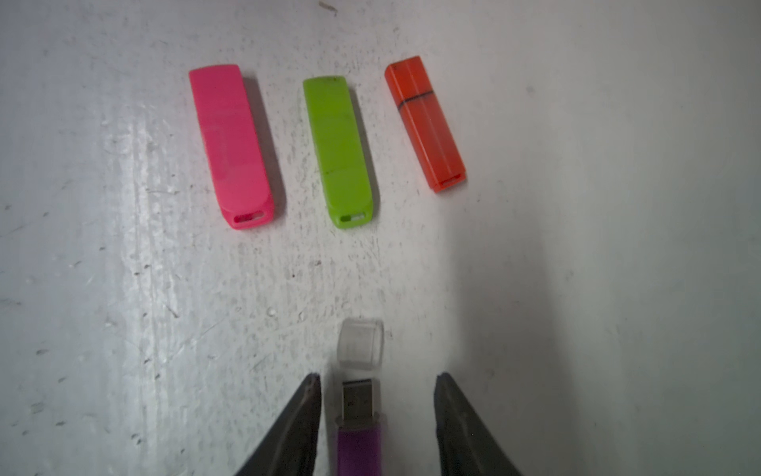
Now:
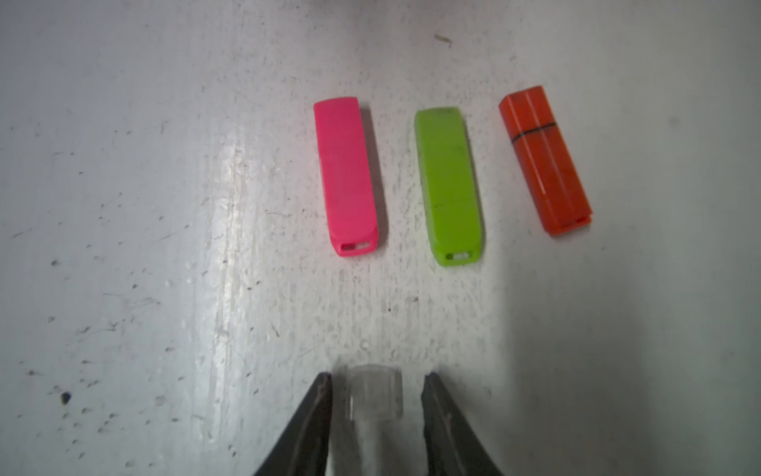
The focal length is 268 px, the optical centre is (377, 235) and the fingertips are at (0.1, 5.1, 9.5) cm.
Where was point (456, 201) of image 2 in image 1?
[346, 167]
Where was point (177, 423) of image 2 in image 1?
[64, 426]
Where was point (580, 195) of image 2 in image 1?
[455, 155]
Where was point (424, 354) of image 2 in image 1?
[330, 312]
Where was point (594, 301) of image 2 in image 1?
[471, 244]
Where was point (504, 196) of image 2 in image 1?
[395, 160]
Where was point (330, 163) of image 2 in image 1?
[214, 135]
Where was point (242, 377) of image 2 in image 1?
[139, 365]
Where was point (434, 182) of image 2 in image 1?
[324, 150]
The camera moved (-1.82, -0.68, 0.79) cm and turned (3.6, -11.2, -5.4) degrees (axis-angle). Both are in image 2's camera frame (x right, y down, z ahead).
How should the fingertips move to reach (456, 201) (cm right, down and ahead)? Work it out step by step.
Same point in image 1: (346, 167)
Lens distortion: small
With the camera's turn undone = (346, 167) rotated by (-3.6, 11.2, 5.4) degrees = (404, 185)
Parallax in x = 404 - 456 = -52 px
Pixels from centre = 404 - 377 = 27 px
Depth = (focal length * move right - pixels from centre * move ahead) / parallax = (268 * (-1.82) - 27 * 0.79) / (-52) = (-487.76 - 21.33) / (-52) = -509.09 / (-52) = 9.8 cm
Right of the camera = (x - centre x) * depth / focal length = (456 - 377) * 9.8 / 268 = 2.9 cm
Down from the camera = (y - centre y) * depth / focal length = (201 - 235) * 9.8 / 268 = -1.2 cm
Offset = (right, down, depth) - fingertips = (2.9, -1.2, 9.8) - (0.1, 5.1, 9.5) = (2.8, -6.3, 0.3) cm
Is that point where the fingertips would close? no
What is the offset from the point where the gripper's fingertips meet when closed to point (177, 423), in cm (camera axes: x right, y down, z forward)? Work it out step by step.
Same point in image 1: (64, 426)
Lens distortion: small
With the camera's turn undone = (64, 426) rotated by (-3.6, 11.2, 5.4) degrees = (143, 390)
Parallax in x = 143 - 177 = -34 px
Pixels from centre = 143 - 377 = -234 px
Depth = (focal length * move right - pixels from centre * move ahead) / parallax = (268 * (-1.82) - (-234) * 0.79) / (-34) = (-487.76 - (-184.86)) / (-34) = -302.9 / (-34) = 8.9 cm
Right of the camera ≈ -6.7 cm
Down from the camera ≈ 5.8 cm
Offset = (right, down, depth) - fingertips = (-6.7, 5.8, 8.9) - (0.1, 5.1, 9.5) = (-6.8, 0.7, -0.6) cm
Is that point where the fingertips would close? no
